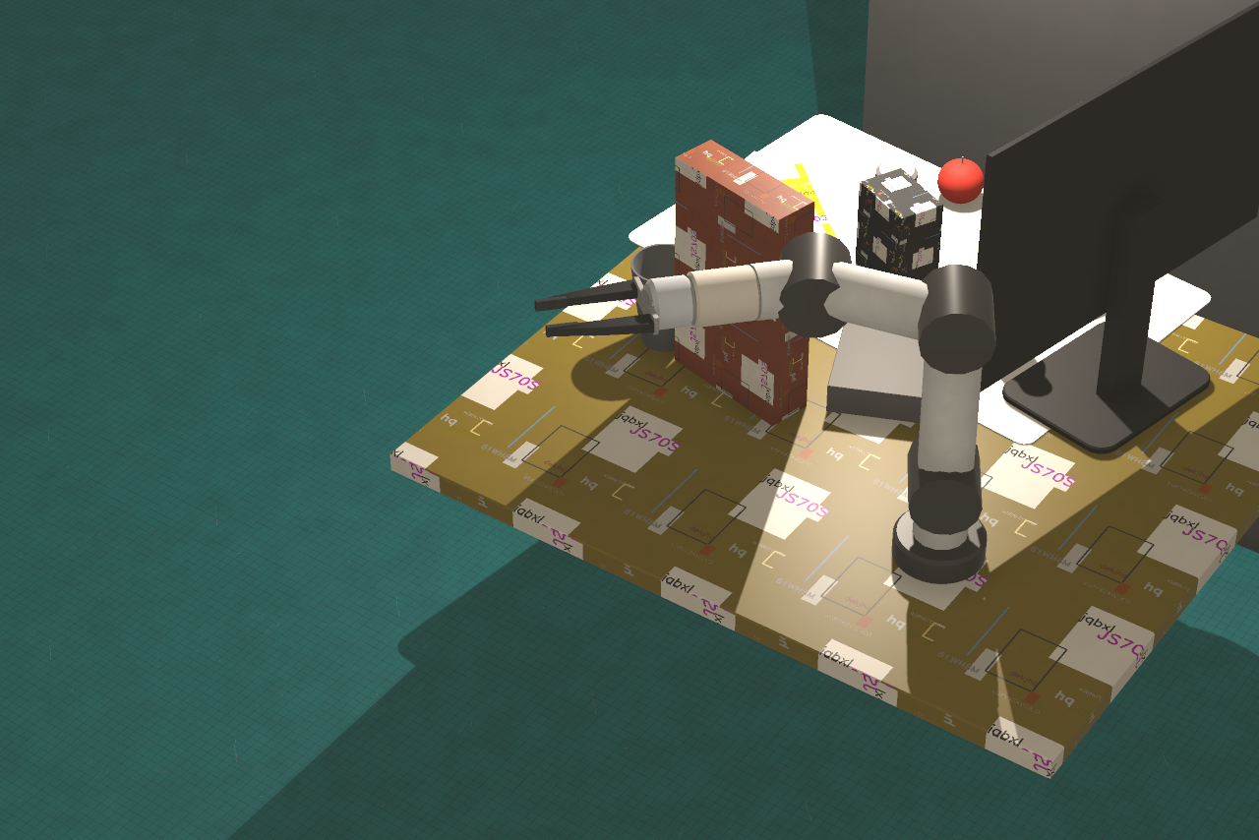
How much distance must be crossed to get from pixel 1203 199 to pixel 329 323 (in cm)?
170.0

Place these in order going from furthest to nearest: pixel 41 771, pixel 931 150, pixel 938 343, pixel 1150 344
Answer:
pixel 931 150 > pixel 41 771 > pixel 1150 344 > pixel 938 343

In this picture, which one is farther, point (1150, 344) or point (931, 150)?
point (931, 150)

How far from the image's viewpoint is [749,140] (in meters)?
4.861

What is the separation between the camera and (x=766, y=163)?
12.082 ft

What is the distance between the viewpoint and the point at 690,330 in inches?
129.53

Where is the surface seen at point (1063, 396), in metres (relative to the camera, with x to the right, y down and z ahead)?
(0.525, -0.028, 3.264)

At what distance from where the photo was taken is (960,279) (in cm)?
284.0

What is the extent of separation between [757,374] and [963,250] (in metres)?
0.422

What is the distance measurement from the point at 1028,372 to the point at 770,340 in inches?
13.80

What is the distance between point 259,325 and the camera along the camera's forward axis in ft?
14.580

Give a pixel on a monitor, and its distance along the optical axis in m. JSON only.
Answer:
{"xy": [1117, 233], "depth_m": 3.117}

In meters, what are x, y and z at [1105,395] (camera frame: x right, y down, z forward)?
(0.574, -0.029, 3.257)

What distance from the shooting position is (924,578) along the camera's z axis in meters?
3.019

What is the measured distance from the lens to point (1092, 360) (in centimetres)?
332.0

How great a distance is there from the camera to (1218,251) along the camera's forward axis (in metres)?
3.736

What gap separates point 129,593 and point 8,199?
108.4 cm

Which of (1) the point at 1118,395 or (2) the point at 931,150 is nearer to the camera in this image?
(1) the point at 1118,395
